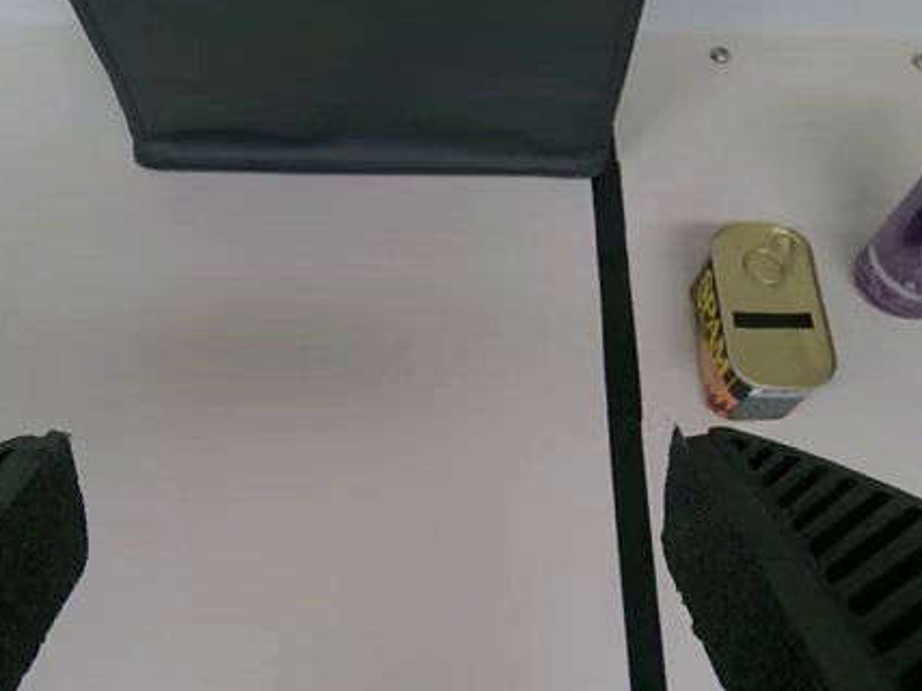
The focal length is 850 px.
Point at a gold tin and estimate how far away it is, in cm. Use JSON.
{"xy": [767, 353], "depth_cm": 43.6}
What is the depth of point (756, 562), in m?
0.087
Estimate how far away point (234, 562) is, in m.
0.436
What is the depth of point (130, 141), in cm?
54.9
